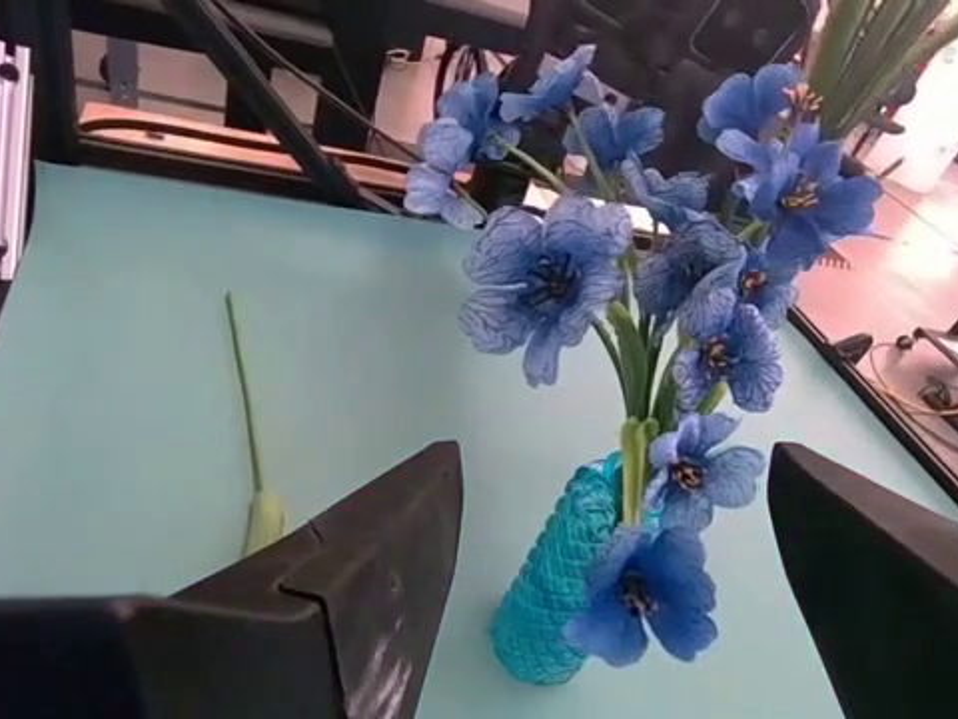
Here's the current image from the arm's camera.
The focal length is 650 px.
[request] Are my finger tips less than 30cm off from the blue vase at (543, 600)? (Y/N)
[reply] Y
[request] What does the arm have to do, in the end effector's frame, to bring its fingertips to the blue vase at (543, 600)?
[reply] left 1.9cm, down 15.1cm and forward 14.3cm
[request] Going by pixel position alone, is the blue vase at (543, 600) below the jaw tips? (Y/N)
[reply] Y
